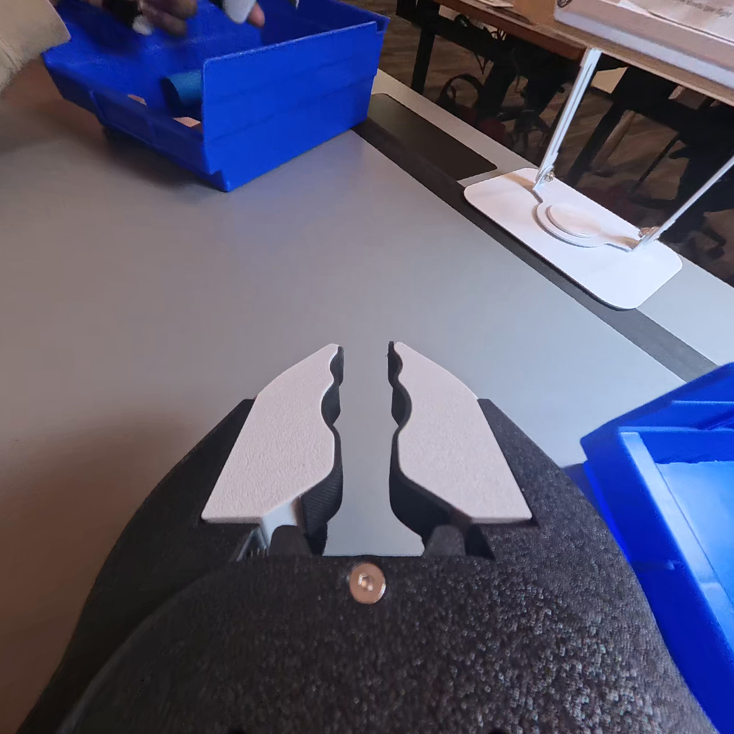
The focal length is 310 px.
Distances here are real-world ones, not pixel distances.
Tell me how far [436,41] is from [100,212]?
498.0 cm

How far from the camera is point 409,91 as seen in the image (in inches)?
20.95

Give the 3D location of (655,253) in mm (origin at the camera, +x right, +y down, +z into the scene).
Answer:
(328, -129, 351)

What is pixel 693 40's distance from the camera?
0.200 metres

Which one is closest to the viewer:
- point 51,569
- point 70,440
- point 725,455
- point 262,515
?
point 262,515

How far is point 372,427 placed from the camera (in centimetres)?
19.8

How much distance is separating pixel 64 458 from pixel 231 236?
205 millimetres

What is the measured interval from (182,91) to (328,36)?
0.183m

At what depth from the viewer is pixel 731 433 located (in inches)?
6.90

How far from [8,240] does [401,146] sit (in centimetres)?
42.3

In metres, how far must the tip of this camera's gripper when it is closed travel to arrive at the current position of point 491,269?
0.219

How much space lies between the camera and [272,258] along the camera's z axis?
269mm

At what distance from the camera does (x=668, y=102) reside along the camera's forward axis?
3.546ft

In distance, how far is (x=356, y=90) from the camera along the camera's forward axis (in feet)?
1.241

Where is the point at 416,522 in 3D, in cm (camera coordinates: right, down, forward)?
(1.2, 3.7, 7.3)

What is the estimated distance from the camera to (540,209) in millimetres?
361

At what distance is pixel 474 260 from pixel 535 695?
316 mm

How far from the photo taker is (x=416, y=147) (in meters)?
0.423

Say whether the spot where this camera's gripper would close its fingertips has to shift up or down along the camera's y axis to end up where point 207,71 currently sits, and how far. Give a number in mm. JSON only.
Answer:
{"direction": "up", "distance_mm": 205}

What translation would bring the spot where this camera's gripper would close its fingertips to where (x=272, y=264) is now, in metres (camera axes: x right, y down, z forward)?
(-0.081, -0.080, 0.121)

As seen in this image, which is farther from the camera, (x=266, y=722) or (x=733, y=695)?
(x=733, y=695)

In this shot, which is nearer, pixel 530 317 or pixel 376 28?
pixel 530 317

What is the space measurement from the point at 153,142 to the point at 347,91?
0.226 metres

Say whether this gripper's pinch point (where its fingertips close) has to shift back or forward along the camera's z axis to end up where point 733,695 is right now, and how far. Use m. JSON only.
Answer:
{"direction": "back", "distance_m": 0.030}

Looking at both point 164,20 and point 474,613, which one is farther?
point 164,20

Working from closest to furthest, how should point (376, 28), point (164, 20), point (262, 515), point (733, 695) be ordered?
point (262, 515) → point (733, 695) → point (164, 20) → point (376, 28)

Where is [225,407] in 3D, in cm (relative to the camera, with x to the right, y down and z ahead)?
(-8.8, 2.5, 19.2)
